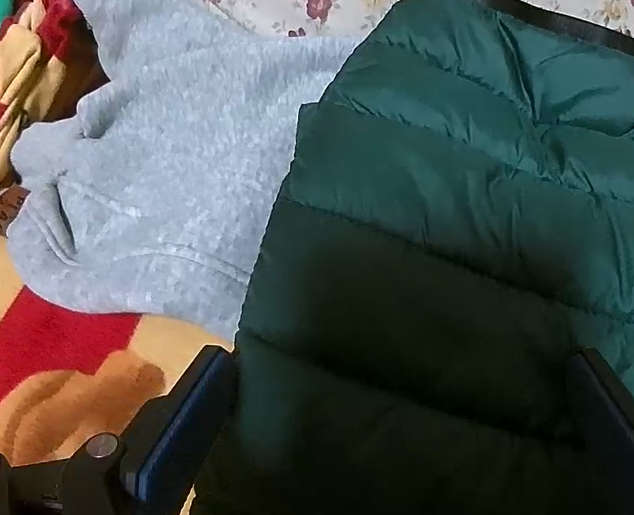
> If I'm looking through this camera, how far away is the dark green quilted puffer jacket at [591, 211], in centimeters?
12.8 centimeters
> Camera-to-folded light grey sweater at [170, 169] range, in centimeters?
25.9 centimeters
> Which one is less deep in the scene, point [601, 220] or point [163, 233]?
point [601, 220]
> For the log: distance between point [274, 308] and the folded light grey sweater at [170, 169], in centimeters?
16.6 centimeters
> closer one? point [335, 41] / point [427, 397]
point [427, 397]
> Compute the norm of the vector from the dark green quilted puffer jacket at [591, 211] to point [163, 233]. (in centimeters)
16.6 centimeters
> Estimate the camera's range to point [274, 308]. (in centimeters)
12.6 centimeters
